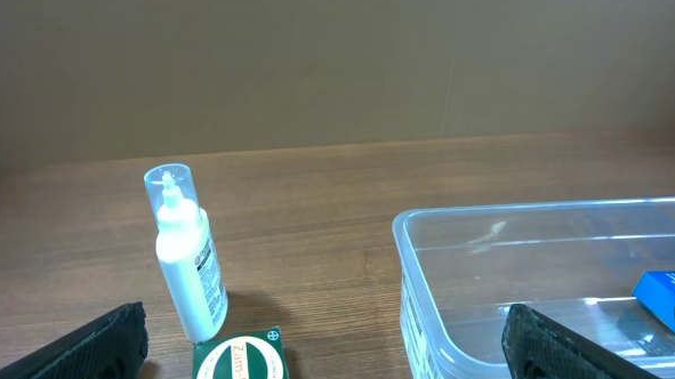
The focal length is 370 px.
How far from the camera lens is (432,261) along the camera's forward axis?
0.959 feet

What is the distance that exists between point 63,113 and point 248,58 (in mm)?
292

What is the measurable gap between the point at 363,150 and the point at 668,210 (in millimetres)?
391

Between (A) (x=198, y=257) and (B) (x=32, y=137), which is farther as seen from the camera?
(B) (x=32, y=137)

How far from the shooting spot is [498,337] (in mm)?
292

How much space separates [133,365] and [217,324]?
21.7 cm

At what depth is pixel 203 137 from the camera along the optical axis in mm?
590

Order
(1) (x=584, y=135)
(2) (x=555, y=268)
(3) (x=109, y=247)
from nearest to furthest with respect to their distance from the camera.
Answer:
1. (2) (x=555, y=268)
2. (3) (x=109, y=247)
3. (1) (x=584, y=135)

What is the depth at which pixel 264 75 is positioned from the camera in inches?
21.75

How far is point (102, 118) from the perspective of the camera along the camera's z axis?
1.815 feet

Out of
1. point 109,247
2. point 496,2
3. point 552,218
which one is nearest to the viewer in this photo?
point 552,218

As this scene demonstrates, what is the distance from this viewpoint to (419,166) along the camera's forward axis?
21.86 inches

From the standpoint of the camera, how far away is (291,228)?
42.1 cm

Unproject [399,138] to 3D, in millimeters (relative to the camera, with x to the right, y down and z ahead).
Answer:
(104, -86, 633)

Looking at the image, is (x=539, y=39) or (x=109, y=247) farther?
(x=539, y=39)

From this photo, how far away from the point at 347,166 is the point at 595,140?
0.426 m

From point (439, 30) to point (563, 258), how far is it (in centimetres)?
38.2

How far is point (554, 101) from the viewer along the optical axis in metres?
0.632

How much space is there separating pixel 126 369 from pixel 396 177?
463mm

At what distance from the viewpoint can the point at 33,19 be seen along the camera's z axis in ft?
1.559

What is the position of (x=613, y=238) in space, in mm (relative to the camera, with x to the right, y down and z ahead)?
(220, 39, 298)

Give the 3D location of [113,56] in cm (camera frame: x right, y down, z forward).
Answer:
(-31.5, -18.7, 51.1)
